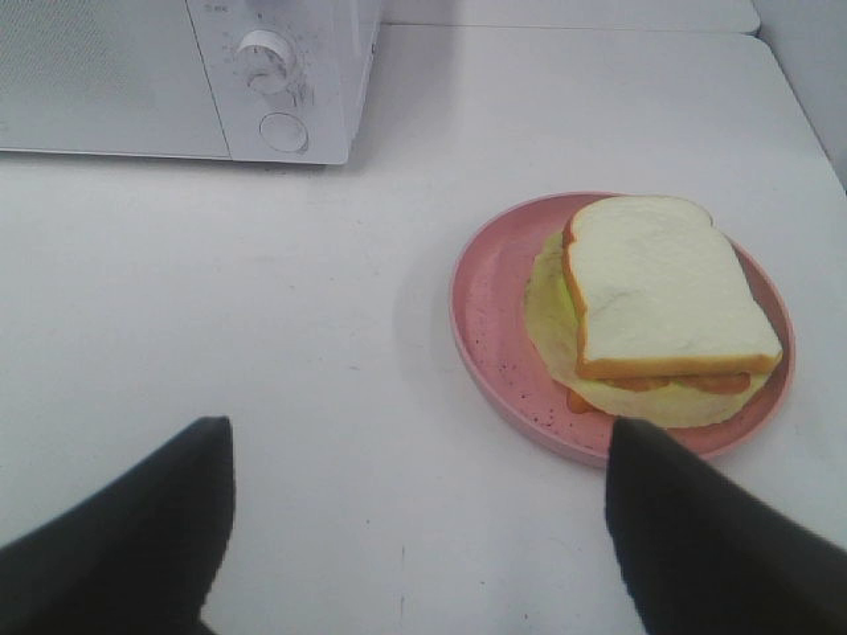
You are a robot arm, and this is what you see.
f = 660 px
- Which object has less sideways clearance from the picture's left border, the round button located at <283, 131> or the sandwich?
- the round button
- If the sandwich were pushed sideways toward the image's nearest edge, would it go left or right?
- right
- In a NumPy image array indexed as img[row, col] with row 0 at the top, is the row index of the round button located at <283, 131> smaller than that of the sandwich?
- yes
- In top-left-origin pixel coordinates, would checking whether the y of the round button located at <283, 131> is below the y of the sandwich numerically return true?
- yes
